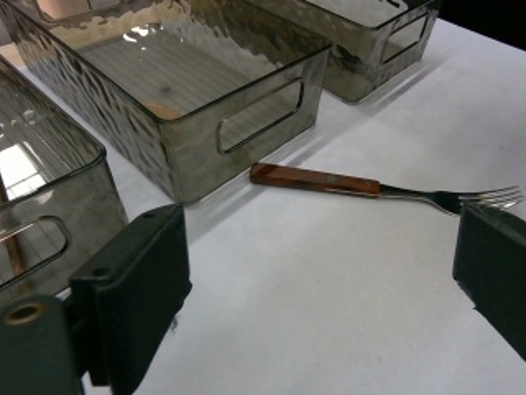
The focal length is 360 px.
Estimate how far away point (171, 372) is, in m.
0.18
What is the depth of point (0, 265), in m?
0.21
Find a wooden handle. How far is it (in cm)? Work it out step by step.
Pixel: (268, 175)
Edge pixels: (250, 172), (379, 189)
Apparent size = √((379 − 250)² + (189 − 172)²) = 130 px
True size ≈ 9.8 cm
Distance from the camera = focal length × true size ÷ apparent size = 360 × 9.8 ÷ 130 = 27.1 cm
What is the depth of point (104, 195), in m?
0.19
